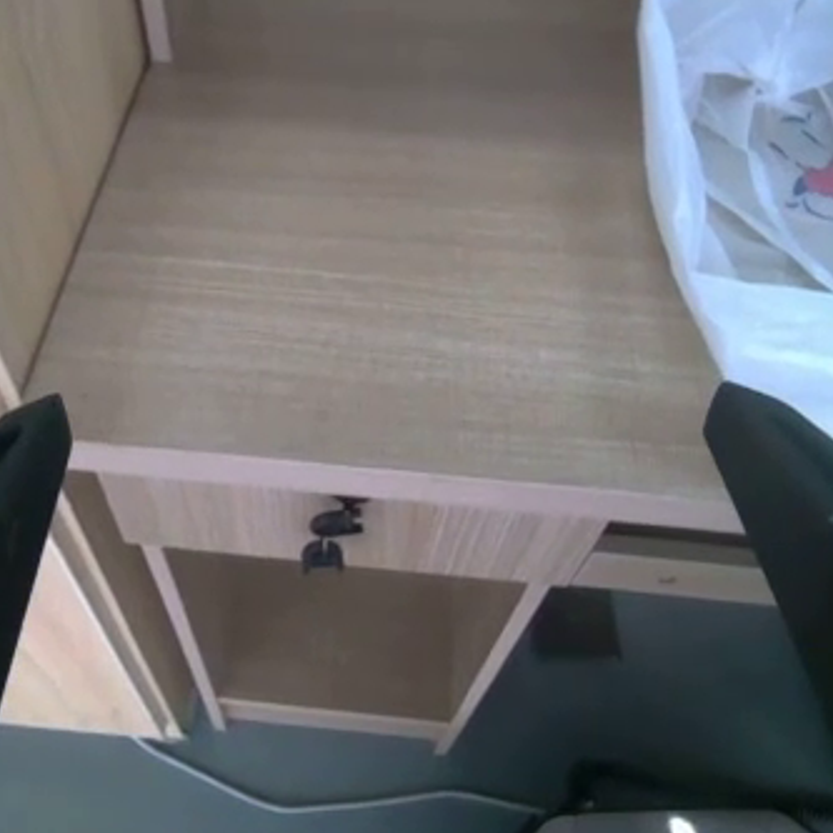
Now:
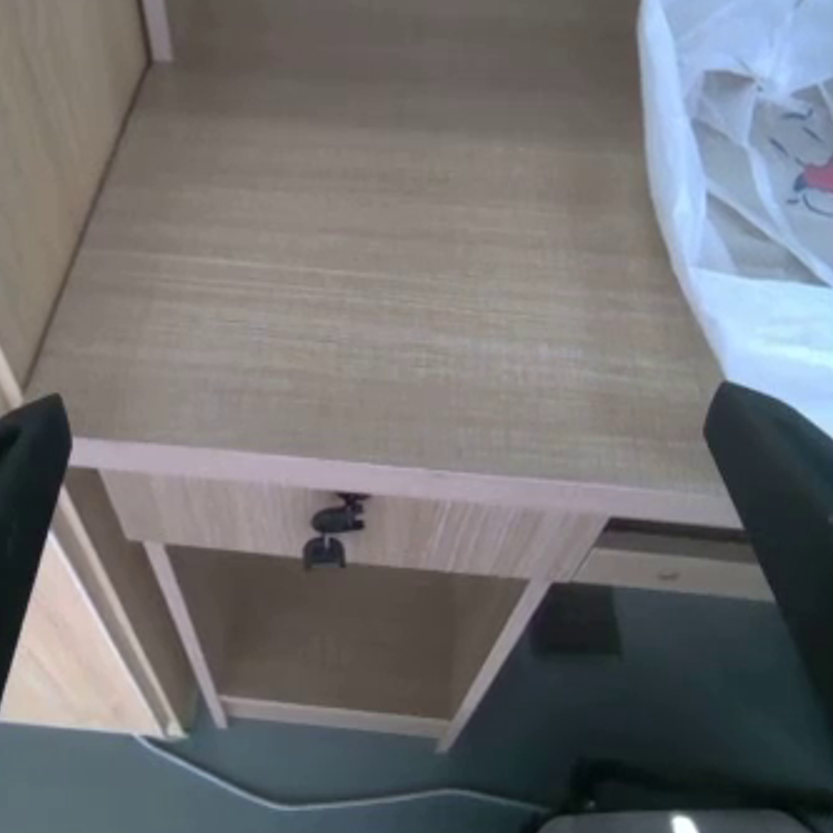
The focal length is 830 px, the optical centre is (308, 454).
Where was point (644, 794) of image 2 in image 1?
[642, 794]
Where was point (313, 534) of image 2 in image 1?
[312, 537]
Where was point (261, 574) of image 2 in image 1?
[259, 577]
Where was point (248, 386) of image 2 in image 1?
[247, 390]
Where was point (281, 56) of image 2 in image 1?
[280, 58]
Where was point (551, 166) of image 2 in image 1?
[550, 169]
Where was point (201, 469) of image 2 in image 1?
[199, 473]
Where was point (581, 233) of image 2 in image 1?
[580, 237]
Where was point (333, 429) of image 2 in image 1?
[332, 433]
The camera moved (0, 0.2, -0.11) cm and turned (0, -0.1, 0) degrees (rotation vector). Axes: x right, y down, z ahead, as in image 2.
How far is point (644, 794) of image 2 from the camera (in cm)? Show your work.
In image 1: (642, 794)
Lens distortion: small
With the camera's turn undone = (642, 794) rotated by (0, 0.1, 0) degrees = (644, 794)
Shift in x = 644 − 644 = 0 px, too small to triangulate
Depth ≈ 100.8 cm
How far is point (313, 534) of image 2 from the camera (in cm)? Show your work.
In image 1: (312, 537)
Lens distortion: small
With the camera's turn undone = (312, 537) rotated by (0, 0.1, 0) degrees = (313, 537)
Shift in y = 537 − 534 = 3 px, too small to triangulate
Depth ≈ 49.5 cm
